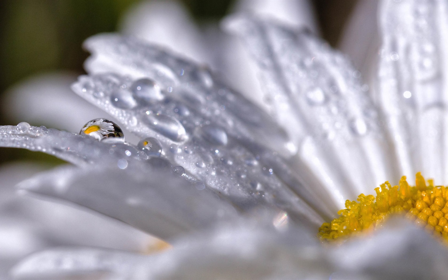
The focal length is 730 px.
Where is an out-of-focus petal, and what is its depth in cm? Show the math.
Pixel: (137, 197)
Edge pixels: (21, 183), (234, 213)
Apparent size = sqrt((234 - 21)^2 + (213 - 183)^2) = 215 px
Physical size: about 1.5 cm
Depth = focal length * physical size / apparent size = 730 * 1.5 / 215 = 5.1 cm
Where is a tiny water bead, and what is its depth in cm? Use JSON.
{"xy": [103, 131], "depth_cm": 6.4}
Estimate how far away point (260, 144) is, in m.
0.07
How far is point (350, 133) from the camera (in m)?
0.08
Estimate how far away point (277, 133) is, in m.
0.08
